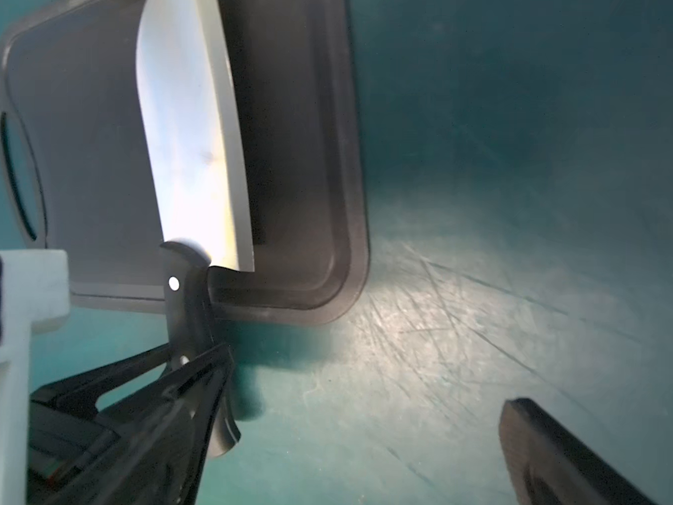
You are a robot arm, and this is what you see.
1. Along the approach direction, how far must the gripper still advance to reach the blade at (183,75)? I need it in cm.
13
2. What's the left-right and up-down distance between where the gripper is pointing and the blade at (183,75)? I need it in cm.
left by 8 / up by 8
